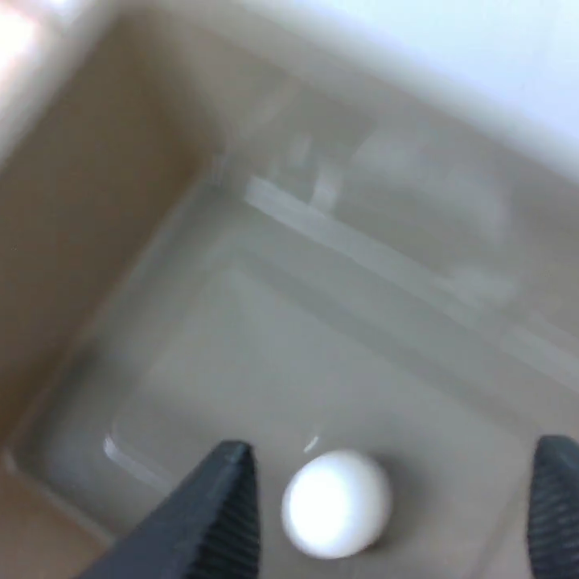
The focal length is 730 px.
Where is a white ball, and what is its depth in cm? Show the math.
Location: (336, 507)
Edges: (282, 504), (391, 504)
Apparent span = 391 - 282 = 109 px
True span ~ 4.4 cm
Depth = focal length * true span / apparent span = 730 * 4.4 / 109 = 29.5 cm
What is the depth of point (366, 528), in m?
0.28
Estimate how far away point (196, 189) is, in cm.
36.1
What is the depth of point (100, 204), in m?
0.32
